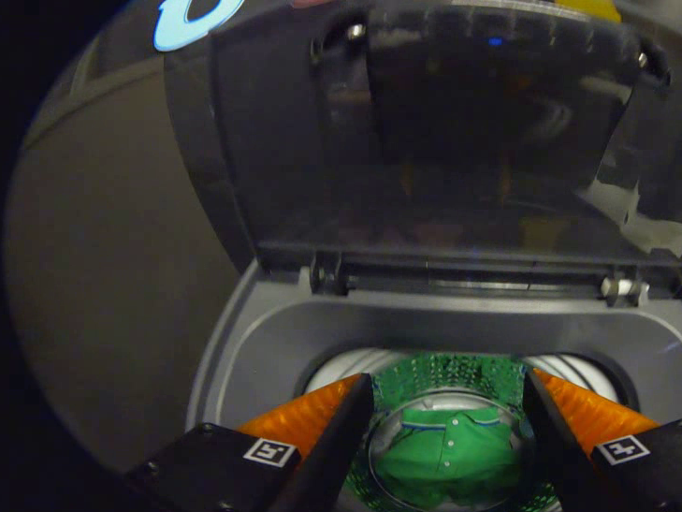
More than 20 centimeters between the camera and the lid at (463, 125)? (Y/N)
N

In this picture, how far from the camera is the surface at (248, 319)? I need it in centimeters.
about 26.2 centimeters

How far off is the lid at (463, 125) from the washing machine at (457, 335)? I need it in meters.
about 0.184 meters

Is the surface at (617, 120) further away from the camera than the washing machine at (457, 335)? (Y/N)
N

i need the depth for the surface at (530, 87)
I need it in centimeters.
about 12.2 centimeters

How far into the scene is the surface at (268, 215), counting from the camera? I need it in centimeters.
about 25.0 centimeters

